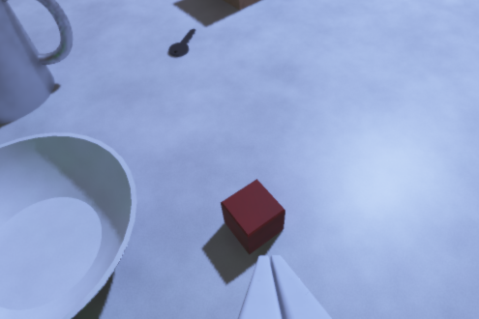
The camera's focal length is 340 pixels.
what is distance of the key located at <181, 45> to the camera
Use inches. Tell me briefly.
It's roughly 13.8 inches from the lens.

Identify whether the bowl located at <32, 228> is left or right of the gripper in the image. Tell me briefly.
Easy: left.

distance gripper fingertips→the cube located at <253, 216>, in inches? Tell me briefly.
About 2.7 inches.

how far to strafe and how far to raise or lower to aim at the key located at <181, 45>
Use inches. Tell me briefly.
2.7 inches left and 4.4 inches up, then it's aligned.

